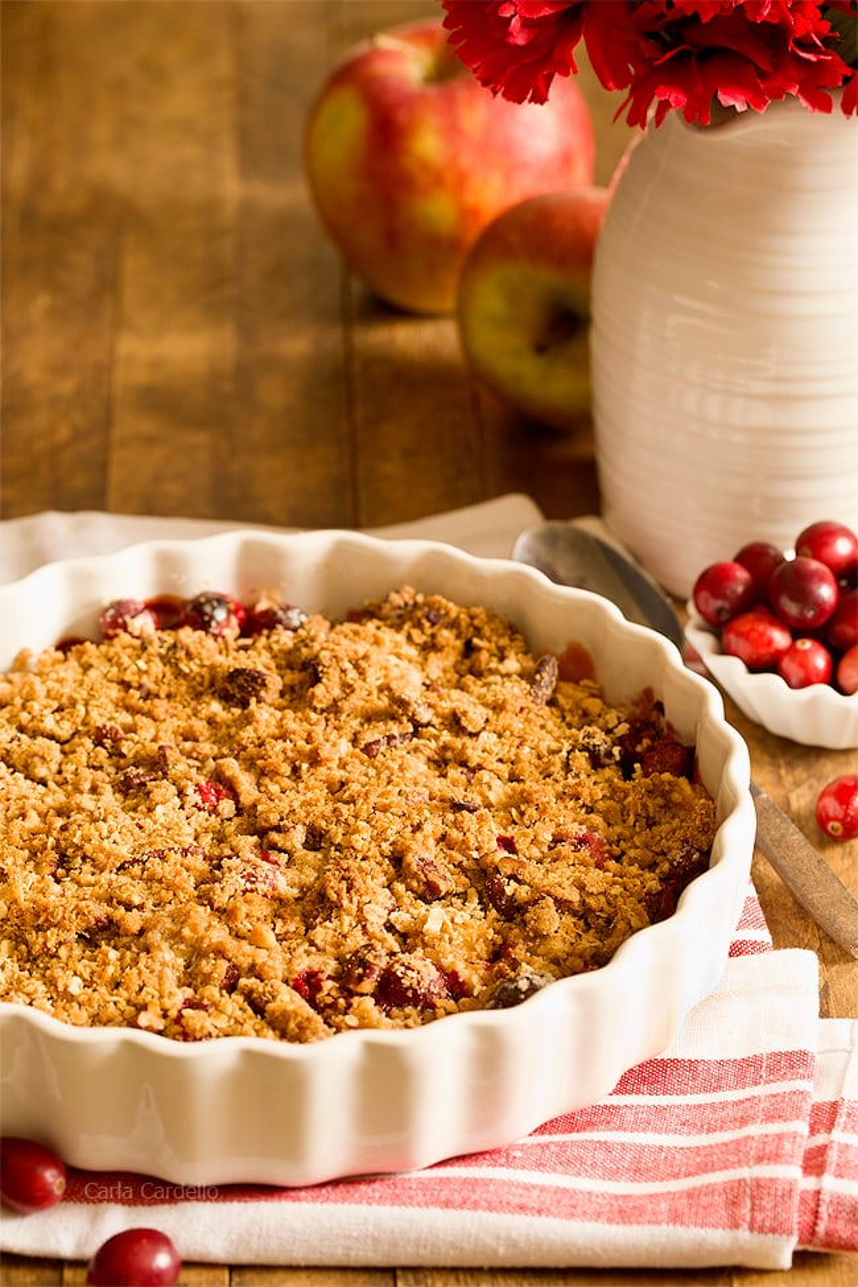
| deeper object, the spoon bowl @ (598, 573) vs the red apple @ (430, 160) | The red apple |
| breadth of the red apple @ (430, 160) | 9.1 cm |
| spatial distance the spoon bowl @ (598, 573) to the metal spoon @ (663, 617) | 2.3 cm |
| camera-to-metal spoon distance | 72.1 cm |
